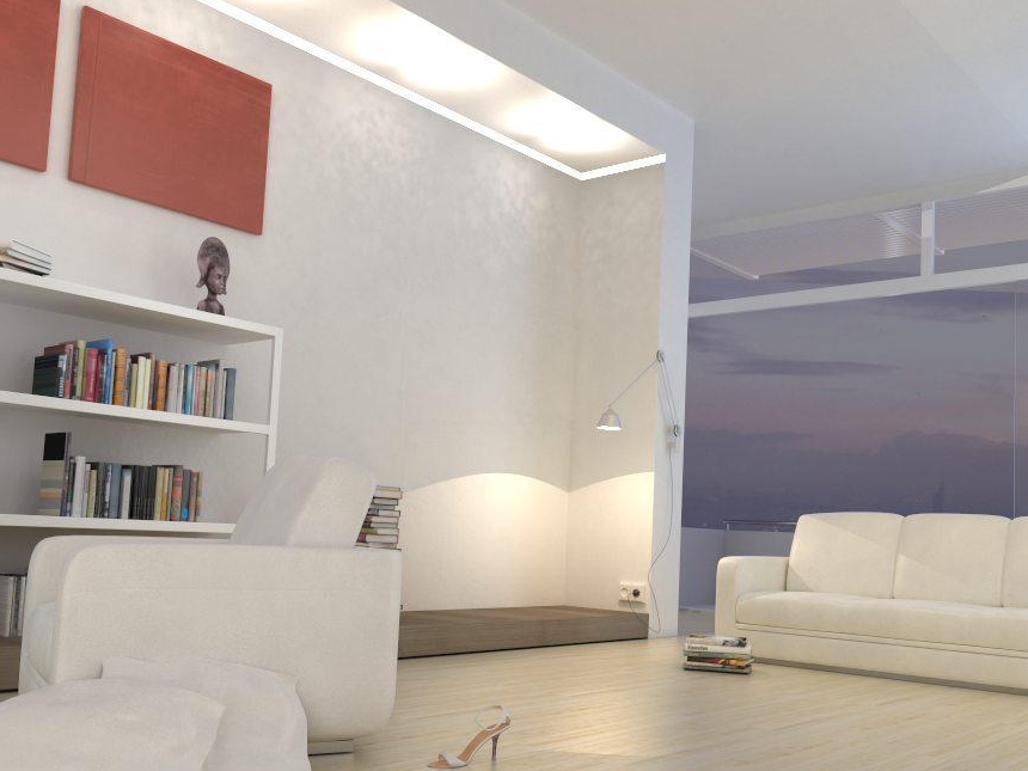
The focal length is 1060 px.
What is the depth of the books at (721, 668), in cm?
537.4
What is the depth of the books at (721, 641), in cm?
538.6
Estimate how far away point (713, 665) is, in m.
5.368
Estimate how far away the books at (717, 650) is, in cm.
538.2
